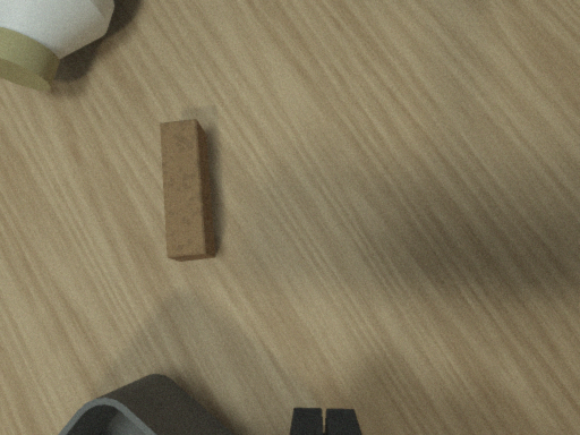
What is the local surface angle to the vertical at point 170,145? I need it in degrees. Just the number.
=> 90
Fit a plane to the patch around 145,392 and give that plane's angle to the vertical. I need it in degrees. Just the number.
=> 0
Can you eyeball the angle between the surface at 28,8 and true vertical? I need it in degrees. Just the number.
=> 44
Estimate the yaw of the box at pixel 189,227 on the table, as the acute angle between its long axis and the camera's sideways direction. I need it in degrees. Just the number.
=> 84
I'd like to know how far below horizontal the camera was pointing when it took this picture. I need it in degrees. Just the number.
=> 79
